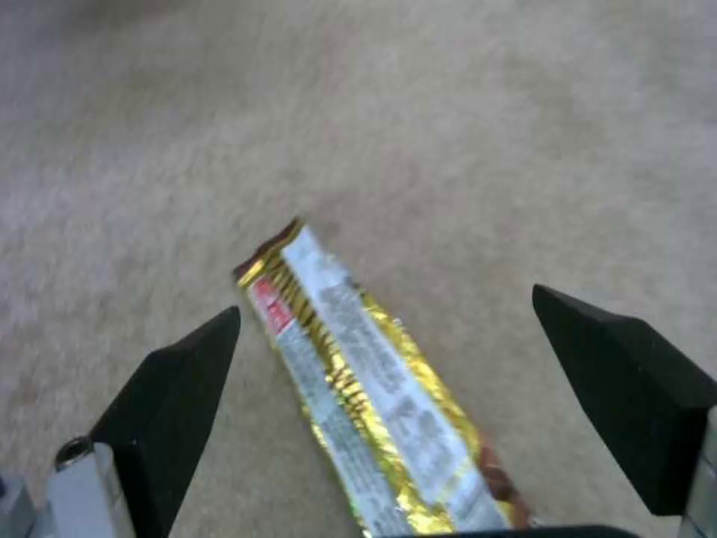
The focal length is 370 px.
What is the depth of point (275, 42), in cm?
35.2
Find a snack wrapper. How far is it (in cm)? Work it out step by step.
Location: (366, 380)
Endpoints: (309, 421), (426, 361)
Size in the image = √((426 − 309)² + (421 − 361)²) = 131 px
Actual size ≈ 7.2 cm
Depth = focal length × actual size ÷ size in the image = 370 × 7.2 ÷ 131 = 20.3 cm
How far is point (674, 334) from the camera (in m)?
0.234
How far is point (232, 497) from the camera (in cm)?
18.4
